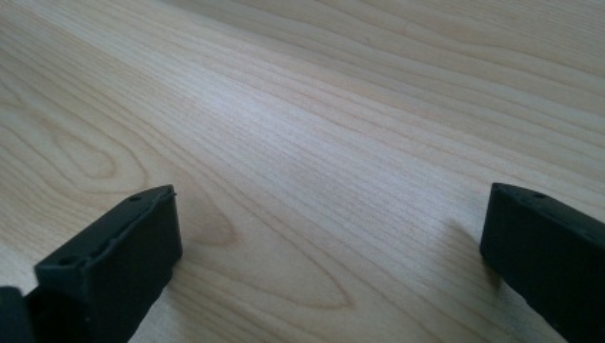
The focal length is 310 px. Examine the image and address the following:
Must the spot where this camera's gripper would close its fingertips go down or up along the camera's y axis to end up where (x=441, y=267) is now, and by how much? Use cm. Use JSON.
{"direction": "down", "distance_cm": 2.4}

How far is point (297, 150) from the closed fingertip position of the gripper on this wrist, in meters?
0.02

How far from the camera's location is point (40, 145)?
0.12 metres

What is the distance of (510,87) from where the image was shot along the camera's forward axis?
0.424ft

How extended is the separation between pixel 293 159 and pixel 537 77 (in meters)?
0.11

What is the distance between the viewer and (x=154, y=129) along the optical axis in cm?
11.9

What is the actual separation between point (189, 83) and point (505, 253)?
0.12 metres

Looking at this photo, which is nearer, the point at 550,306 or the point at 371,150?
the point at 550,306

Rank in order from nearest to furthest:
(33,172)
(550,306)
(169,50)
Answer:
(550,306) → (33,172) → (169,50)

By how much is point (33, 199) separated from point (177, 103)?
59 millimetres

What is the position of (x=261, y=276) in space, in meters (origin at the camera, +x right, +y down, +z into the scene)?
(-0.012, 0.032, 0.095)

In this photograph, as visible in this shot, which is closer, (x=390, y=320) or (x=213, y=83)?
(x=390, y=320)

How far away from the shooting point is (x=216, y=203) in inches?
4.16

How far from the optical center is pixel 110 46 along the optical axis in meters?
0.14

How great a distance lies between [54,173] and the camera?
111 millimetres

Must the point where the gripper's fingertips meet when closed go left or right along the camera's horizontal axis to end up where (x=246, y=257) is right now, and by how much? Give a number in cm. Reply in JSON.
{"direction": "left", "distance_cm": 2.6}

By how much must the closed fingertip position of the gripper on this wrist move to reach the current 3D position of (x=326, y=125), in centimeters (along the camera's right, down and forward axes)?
(0.0, -2.4, 0.8)

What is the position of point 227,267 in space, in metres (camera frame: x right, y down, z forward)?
(-0.023, 0.030, 0.096)

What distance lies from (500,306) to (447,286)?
16 mm

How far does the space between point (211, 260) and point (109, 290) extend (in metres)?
0.04

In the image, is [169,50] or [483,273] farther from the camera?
[169,50]

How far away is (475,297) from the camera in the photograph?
9.2 cm

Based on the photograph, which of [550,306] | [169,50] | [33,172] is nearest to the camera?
[550,306]

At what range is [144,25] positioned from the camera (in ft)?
0.48

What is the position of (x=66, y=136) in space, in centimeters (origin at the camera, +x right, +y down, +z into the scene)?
(-9.0, -1.3, 11.8)

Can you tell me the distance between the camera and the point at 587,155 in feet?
0.38

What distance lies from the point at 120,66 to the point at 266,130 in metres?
0.07
